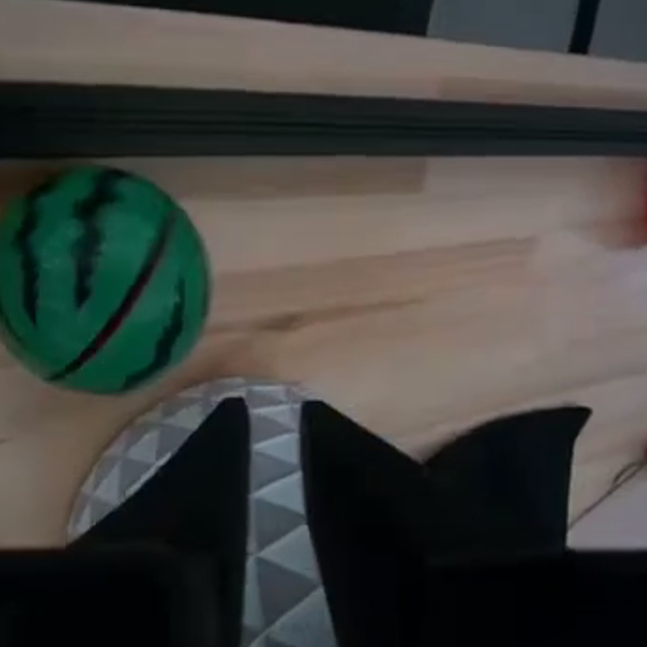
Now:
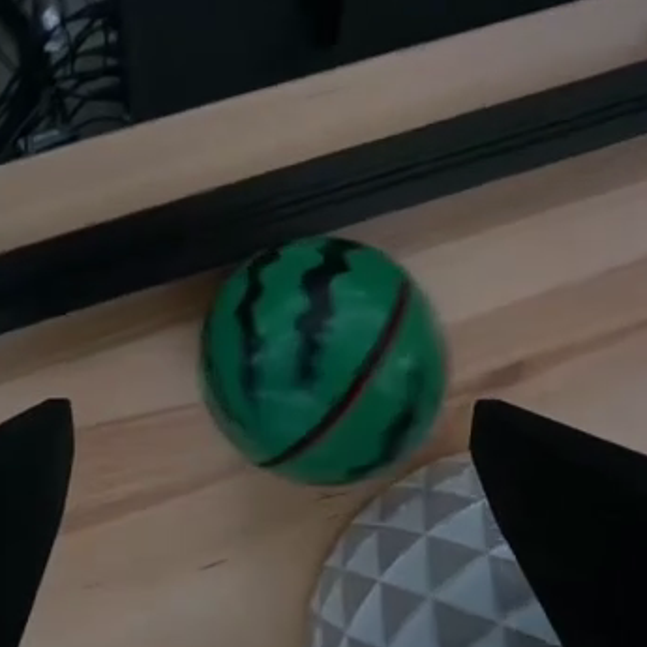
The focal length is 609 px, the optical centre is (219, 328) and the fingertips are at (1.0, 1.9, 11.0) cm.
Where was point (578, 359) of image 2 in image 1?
[331, 323]
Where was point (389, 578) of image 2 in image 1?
[164, 462]
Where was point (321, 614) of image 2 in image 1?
[94, 493]
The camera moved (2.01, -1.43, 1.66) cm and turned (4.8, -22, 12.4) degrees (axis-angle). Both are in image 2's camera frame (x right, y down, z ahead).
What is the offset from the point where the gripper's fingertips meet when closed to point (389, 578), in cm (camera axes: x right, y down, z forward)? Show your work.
Same point in image 1: (164, 462)
Lens distortion: small
Corrected for the turn = (164, 462) rotated by (-4.8, 22, -12.4) degrees = (442, 508)
Disparity in y = 508 − 578 = -70 px
Pixels from centre = 508 − 328 = 180 px
Depth = (focal length × move down − pixels from centre × move ahead) / disparity = (609 × (-1.43) − 180 × 1.66) / (-70) = (-870.87 − 298.8) / (-70) = -1169.67 / (-70) = 16.7 cm
Right of the camera = (x − centre x) × depth / focal length = (389 − 219) × 16.7 / 609 = 4.7 cm
Down from the camera = (y − centre y) × depth / focal length = (578 − 328) × 16.7 / 609 = 6.9 cm
From the fingertips = (right, down, depth) − fingertips = (4.7, 6.9, 16.7) − (1.0, 1.9, 11.0) = (3.7, 5.0, 5.7) cm
Between the fingers? no
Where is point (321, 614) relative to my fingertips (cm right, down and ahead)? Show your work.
Same point in image 1: (94, 493)
Lens distortion: small
Corrected for the turn = (94, 493) rotated by (-4.8, 22, -12.4) degrees = (375, 549)
Disparity in y = 549 − 614 = -65 px
Pixels from centre = 549 − 328 = 221 px
Depth = (focal length × move down − pixels from centre × move ahead) / disparity = (609 × (-1.43) − 221 × 1.66) / (-65) = (-870.87 − 366.86) / (-65) = -1237.73 / (-65) = 19.0 cm
Right of the camera = (x − centre x) × depth / focal length = (321 − 219) × 19.0 / 609 = 3.2 cm
Down from the camera = (y − centre y) × depth / focal length = (614 − 328) × 19.0 / 609 = 8.9 cm
From the fingertips = (right, down, depth) − fingertips = (3.2, 8.9, 19.0) − (1.0, 1.9, 11.0) = (2.2, 7.0, 8.0) cm
Between the fingers? no
